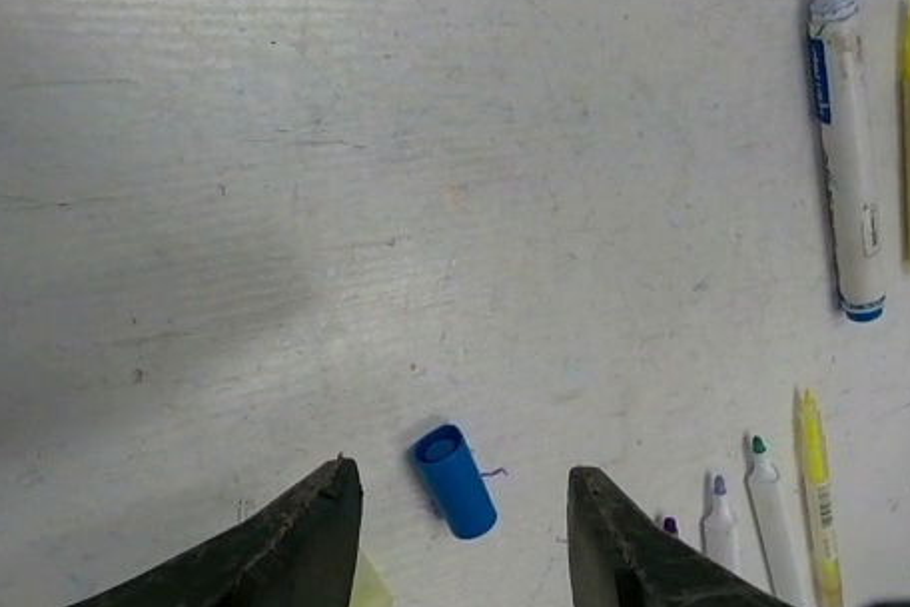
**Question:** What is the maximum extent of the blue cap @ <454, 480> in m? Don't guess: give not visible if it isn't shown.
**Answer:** 0.033

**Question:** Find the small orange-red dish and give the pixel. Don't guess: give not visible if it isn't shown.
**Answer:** not visible

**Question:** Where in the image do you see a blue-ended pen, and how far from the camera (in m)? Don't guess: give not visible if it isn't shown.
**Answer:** <841, 118>, 0.252 m

